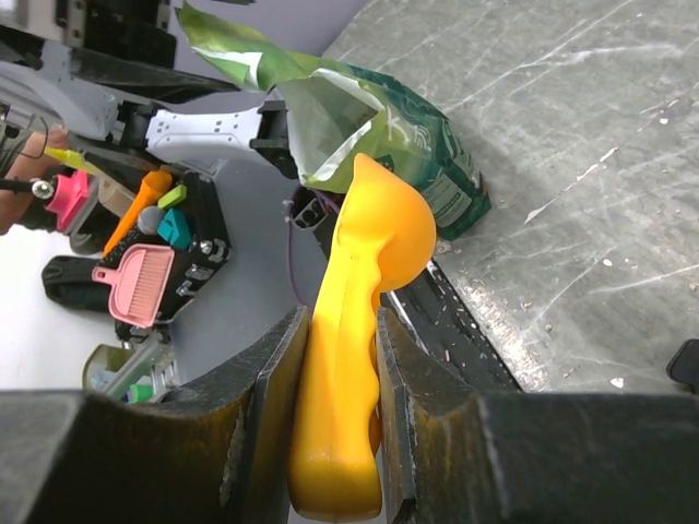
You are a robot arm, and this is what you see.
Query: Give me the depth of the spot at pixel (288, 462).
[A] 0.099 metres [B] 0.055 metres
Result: [A]
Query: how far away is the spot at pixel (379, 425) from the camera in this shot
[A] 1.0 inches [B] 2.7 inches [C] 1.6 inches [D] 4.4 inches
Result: [D]
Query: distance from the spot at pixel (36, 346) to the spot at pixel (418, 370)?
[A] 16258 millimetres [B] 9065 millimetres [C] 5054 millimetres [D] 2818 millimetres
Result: [D]
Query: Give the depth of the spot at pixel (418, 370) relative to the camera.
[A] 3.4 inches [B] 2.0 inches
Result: [A]
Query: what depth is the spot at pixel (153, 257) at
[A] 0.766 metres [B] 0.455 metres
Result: [A]
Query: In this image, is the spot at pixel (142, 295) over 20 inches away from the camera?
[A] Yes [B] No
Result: [A]
